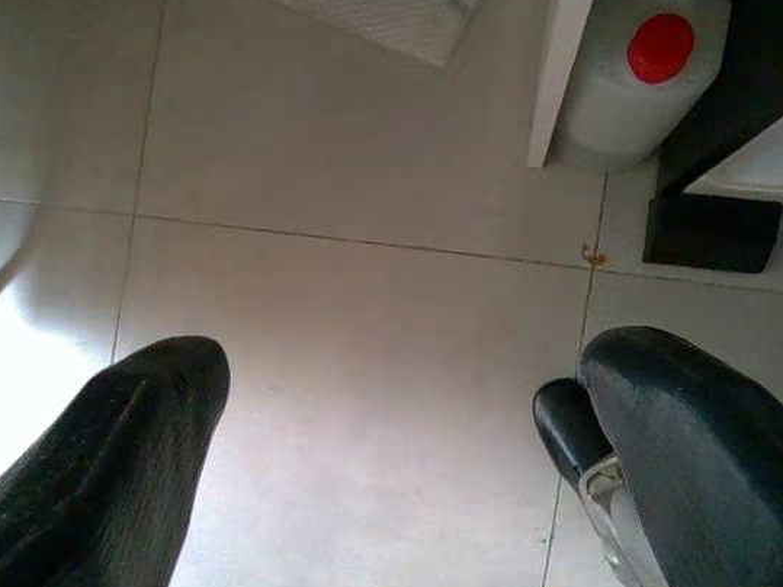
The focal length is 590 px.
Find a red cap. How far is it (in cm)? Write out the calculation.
Location: (657, 50)
Opposite edges: (634, 36), (688, 60)
Apparent span = sqrt((688 - 634)^2 + (60 - 36)^2) = 59 px
Actual span: about 4.1 cm
Distance = focal length * actual span / apparent span = 590 * 4.1 / 59 = 41.0 cm
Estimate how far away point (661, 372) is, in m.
0.08
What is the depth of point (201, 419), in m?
0.09
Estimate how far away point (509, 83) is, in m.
0.62
